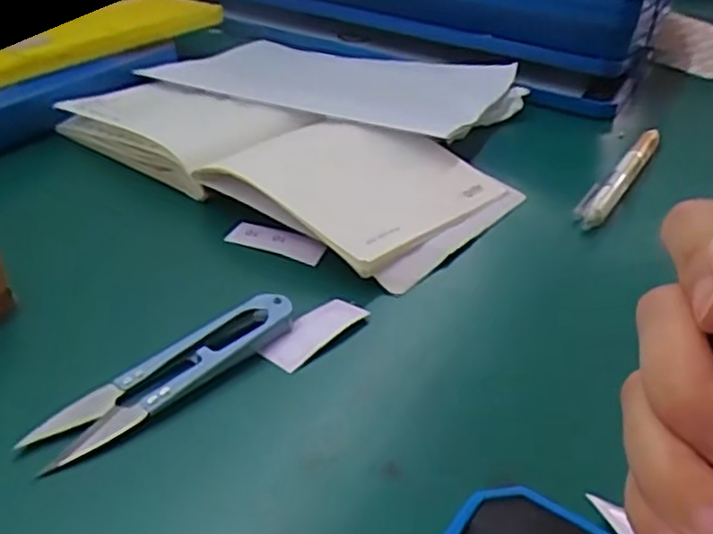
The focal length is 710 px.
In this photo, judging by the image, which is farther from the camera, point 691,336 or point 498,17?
point 498,17

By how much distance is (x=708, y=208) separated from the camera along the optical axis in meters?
0.180

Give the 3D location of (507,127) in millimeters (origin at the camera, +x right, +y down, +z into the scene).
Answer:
(103, -95, 484)

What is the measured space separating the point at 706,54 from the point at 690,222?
1.765 feet

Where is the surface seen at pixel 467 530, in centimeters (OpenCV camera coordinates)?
(3.1, 7.4, 19.8)

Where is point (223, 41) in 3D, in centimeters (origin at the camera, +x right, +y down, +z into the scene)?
(-11.9, -20.2, 63.7)

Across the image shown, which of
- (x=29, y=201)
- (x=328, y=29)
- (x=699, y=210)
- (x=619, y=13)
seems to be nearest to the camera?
(x=699, y=210)

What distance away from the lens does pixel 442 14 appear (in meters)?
0.565

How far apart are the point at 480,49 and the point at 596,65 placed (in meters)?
0.090

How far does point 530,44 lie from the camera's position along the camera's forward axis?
21.00 inches

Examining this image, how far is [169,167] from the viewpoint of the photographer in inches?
14.39

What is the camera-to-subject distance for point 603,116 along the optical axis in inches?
19.86

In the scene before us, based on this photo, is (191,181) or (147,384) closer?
(147,384)

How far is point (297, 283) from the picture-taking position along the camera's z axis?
33.0 centimetres

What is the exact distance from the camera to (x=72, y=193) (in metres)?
0.410

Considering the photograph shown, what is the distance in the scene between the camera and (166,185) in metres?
0.374

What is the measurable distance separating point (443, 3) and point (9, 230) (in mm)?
360

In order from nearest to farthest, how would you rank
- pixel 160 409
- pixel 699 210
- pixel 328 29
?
pixel 699 210, pixel 160 409, pixel 328 29

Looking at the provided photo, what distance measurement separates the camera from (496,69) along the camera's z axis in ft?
1.719

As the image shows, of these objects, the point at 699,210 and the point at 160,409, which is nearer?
the point at 699,210

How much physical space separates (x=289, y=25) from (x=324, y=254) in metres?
0.385

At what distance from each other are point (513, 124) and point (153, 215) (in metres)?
0.250
